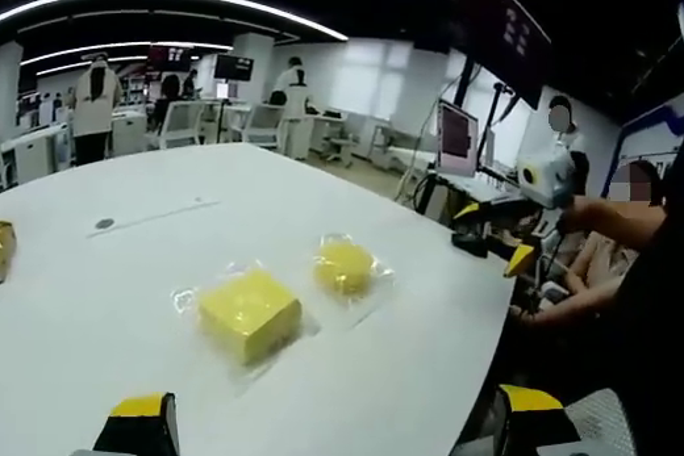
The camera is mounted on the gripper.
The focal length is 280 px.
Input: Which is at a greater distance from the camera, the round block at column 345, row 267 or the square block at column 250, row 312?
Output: the round block
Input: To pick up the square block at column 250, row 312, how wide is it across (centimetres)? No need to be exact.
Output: 9 cm
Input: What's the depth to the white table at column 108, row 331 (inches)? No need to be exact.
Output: 9 in
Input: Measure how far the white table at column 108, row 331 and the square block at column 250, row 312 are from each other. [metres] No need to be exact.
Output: 0.18 m
